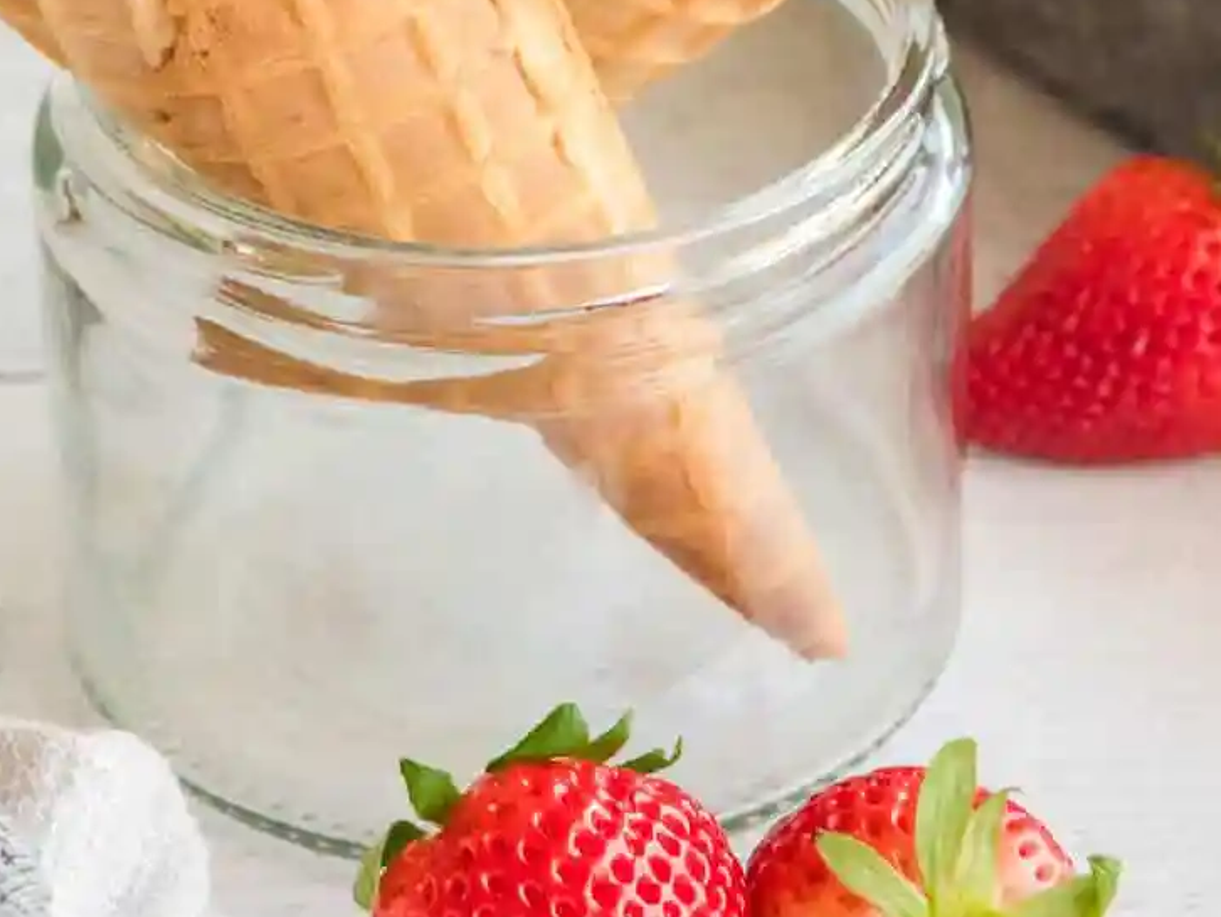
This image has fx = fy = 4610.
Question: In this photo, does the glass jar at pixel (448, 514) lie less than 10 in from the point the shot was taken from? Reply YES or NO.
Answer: NO

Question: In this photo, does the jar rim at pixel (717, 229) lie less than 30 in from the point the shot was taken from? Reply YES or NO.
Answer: YES

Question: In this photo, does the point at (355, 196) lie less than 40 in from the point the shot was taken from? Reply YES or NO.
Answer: YES

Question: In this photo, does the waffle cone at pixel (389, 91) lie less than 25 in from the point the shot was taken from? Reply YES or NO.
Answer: YES

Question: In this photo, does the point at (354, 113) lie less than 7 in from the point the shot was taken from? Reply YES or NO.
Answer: NO

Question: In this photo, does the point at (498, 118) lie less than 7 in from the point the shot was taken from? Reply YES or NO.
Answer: NO

